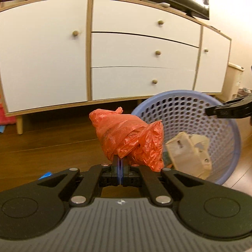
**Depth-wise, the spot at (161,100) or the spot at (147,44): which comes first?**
the spot at (161,100)

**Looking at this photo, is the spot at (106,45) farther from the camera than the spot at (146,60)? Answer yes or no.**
no

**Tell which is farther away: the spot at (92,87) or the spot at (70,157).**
the spot at (92,87)

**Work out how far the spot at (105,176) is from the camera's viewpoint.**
approximately 9.4 centimeters

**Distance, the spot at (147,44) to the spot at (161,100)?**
approximately 35.5 centimeters

